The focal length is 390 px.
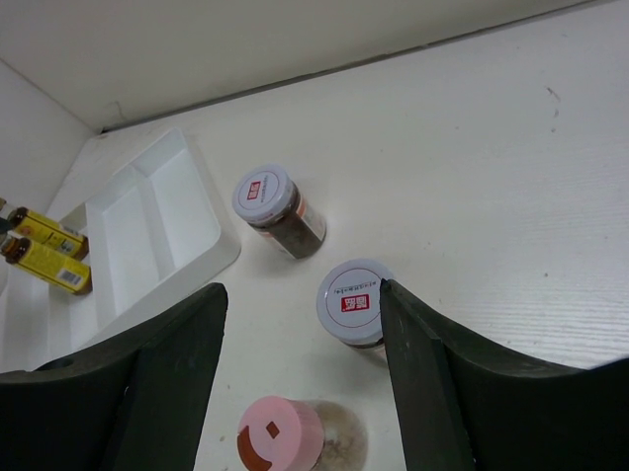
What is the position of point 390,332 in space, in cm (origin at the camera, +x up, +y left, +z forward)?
(-3.2, -2.5, 12.7)

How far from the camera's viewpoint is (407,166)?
1.405ft

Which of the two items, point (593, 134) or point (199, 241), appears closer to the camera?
point (593, 134)

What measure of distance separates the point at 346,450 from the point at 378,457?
2.5 centimetres

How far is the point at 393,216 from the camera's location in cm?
40.4

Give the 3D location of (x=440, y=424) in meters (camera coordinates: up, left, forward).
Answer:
(-0.038, -0.025, 0.078)

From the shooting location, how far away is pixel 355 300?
27.2 centimetres

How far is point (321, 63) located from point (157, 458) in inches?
23.32

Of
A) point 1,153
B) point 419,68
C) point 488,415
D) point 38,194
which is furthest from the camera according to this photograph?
point 38,194

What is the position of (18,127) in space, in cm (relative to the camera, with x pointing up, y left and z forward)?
(19.8, 54.4, 71.4)

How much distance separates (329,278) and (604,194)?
0.246 m

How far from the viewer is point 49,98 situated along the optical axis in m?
0.763

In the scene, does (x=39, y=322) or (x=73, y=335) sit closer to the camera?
(x=73, y=335)

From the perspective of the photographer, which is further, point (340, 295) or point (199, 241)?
point (199, 241)

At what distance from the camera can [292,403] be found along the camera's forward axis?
0.247 m

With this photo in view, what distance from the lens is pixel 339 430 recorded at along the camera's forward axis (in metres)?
0.320

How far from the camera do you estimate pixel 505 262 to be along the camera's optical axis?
333mm

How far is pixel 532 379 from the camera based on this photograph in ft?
0.146

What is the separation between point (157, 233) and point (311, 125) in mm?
258

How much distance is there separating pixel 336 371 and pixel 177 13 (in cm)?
53.0

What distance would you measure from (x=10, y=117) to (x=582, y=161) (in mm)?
879

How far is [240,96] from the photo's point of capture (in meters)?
0.657

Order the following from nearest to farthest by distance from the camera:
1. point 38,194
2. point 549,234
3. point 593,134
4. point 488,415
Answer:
point 488,415, point 549,234, point 593,134, point 38,194
